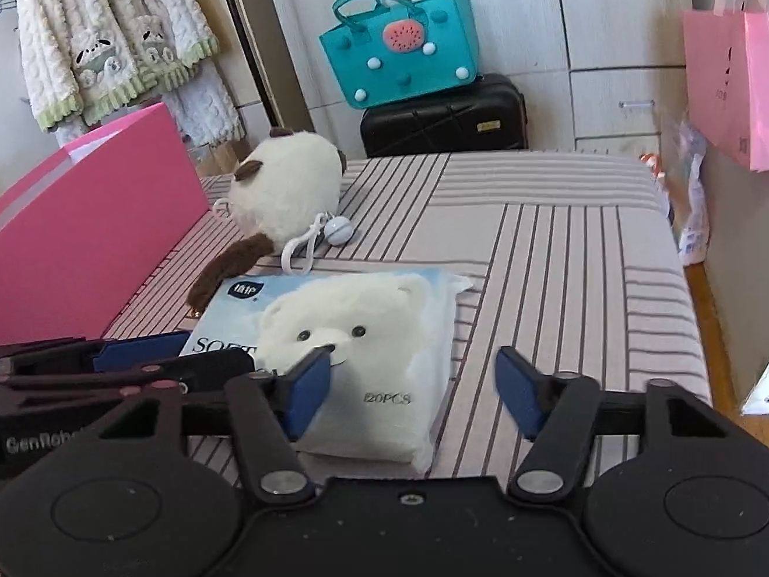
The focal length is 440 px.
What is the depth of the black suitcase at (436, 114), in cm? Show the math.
True span ≈ 33.6 cm
Endpoints: (361, 119), (526, 110)
Span in pixels = √((526 − 361)² + (119 − 110)²) = 165 px
Distance = focal length × true span / span in pixels = 440 × 33.6 / 165 = 89.6 cm
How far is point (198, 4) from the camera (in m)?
0.929
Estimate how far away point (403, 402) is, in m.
0.143
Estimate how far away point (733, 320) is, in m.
0.759
